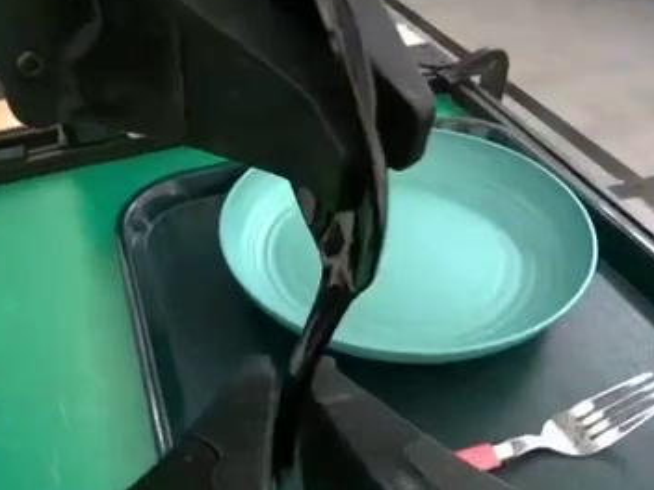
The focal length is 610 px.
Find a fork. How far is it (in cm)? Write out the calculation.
Location: (584, 429)
Edge pixels: (559, 412), (577, 455)
Apparent size = sqrt((577 - 559)^2 + (455 - 412)^2) = 47 px
Actual size ≈ 2.5 cm
Depth = focal length * actual size / apparent size = 610 * 2.5 / 47 = 32.4 cm
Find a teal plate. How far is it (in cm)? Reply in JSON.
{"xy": [485, 273], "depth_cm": 41.9}
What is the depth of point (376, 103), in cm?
7.6
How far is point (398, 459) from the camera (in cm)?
6.8
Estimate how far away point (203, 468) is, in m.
0.066
